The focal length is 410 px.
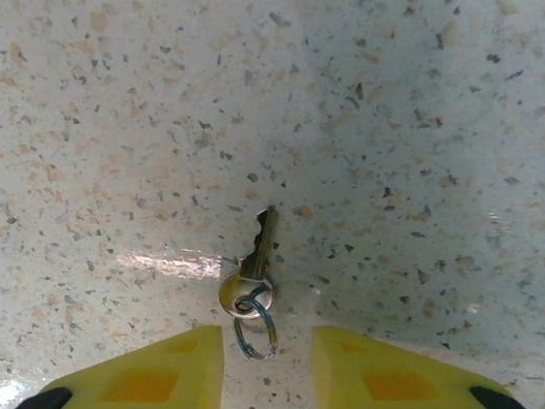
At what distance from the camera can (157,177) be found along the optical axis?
0.097 meters

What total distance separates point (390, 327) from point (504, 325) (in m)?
0.025

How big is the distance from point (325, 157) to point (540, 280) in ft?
0.171

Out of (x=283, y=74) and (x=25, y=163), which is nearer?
(x=283, y=74)

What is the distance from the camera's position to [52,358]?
0.128 metres

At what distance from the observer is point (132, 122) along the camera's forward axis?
0.093 metres

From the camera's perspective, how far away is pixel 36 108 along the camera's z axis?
0.319 feet

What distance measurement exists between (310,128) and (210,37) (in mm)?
28

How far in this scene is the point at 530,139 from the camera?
0.077 meters

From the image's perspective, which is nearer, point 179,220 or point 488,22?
point 488,22

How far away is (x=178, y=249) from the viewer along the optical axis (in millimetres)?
103

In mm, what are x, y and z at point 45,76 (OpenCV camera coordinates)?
(-54, -30, 94)

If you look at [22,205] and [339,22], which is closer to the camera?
[339,22]

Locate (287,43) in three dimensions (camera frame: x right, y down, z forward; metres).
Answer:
(0.003, -0.032, 0.080)

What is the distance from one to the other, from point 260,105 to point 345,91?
1.8 centimetres

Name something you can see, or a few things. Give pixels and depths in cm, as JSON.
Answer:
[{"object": "key", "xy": [257, 254], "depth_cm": 9.7}]

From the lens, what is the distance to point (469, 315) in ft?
0.305

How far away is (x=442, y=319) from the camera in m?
0.095
